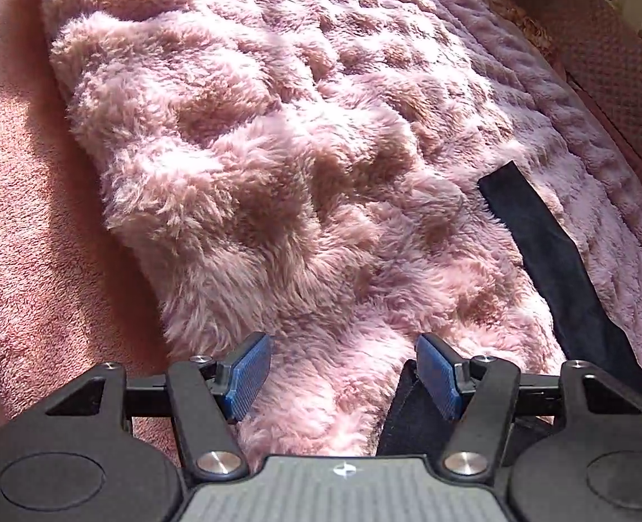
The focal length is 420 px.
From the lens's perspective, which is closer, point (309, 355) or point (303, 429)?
point (303, 429)

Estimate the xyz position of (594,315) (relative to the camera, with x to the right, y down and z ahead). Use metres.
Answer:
(0.292, 0.063, 0.382)

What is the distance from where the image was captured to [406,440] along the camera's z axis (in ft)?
0.635

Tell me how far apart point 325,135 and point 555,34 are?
7.013ft

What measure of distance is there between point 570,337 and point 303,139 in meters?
0.294

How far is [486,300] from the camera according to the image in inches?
11.21

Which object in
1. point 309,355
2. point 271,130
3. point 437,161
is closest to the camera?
point 309,355

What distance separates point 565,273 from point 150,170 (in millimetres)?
391

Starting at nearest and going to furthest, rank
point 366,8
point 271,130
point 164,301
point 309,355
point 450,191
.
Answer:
1. point 164,301
2. point 309,355
3. point 271,130
4. point 450,191
5. point 366,8

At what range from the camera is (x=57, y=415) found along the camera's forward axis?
7.4 centimetres

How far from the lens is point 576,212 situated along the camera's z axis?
50.2 cm

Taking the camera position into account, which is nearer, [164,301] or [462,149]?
[164,301]

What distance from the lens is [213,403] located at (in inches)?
3.32

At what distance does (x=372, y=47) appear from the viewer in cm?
42.0

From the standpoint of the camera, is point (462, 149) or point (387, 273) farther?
point (462, 149)

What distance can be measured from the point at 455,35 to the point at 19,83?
816 mm

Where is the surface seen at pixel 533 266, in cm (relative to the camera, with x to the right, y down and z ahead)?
(19.4, 0.6, 35.1)

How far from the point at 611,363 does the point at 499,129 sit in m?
0.333

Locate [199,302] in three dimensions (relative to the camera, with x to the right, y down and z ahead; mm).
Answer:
(-52, 18, 176)

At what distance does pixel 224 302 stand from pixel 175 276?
2.5 cm

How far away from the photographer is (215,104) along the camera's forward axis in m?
0.226

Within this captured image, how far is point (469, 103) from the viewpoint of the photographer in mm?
489

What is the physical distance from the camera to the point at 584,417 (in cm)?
6.6
